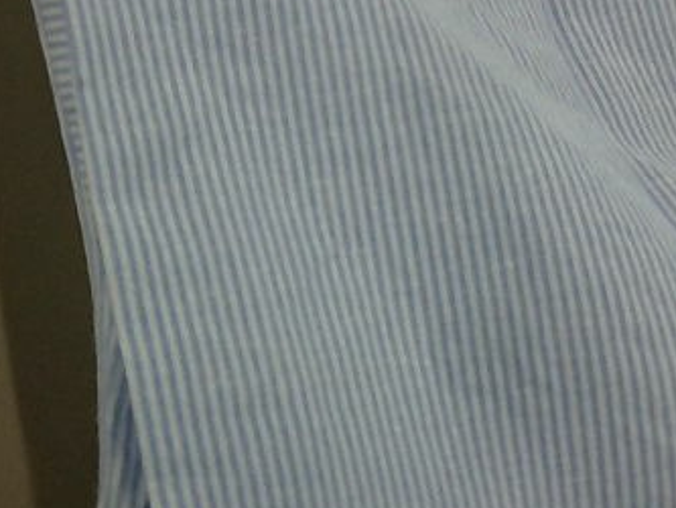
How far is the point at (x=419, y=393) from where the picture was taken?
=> 17.3 cm
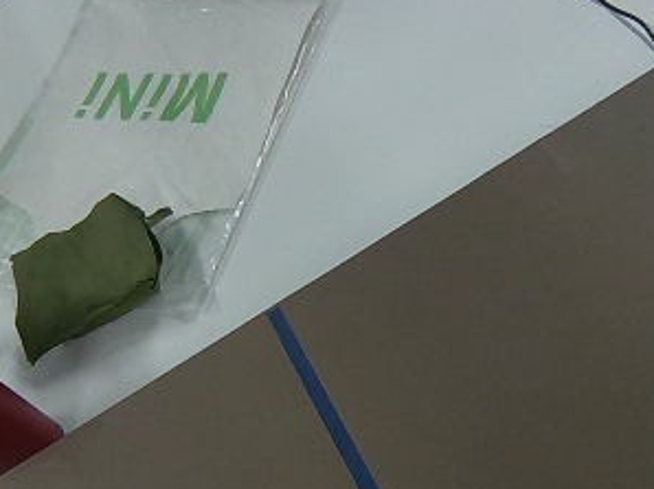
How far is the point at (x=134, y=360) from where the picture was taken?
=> 83.3 cm
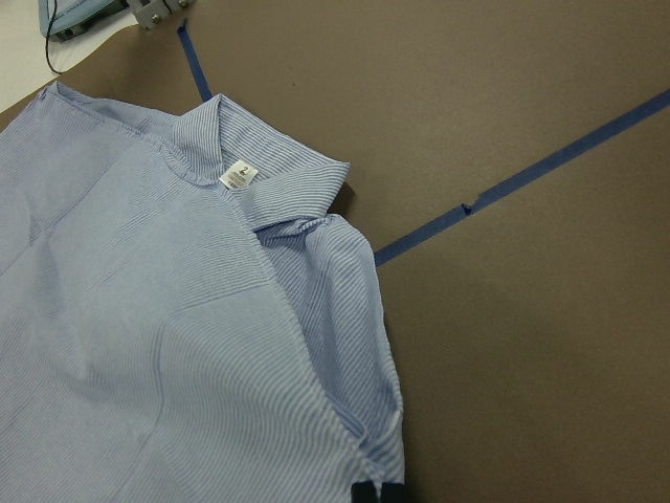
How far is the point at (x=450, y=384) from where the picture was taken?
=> 26.0 cm
